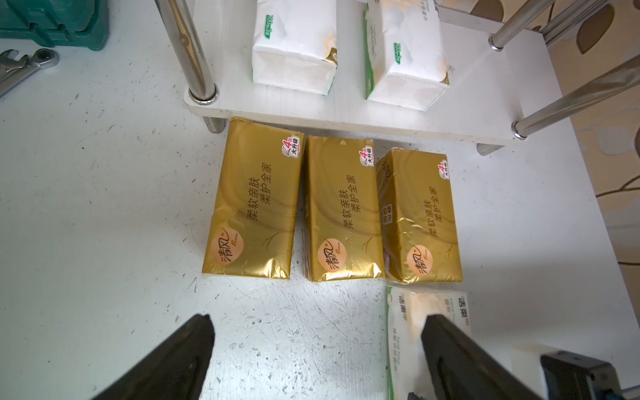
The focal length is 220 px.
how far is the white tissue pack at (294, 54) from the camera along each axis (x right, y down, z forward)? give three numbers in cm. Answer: [-2.5, -13.7, 22.5]
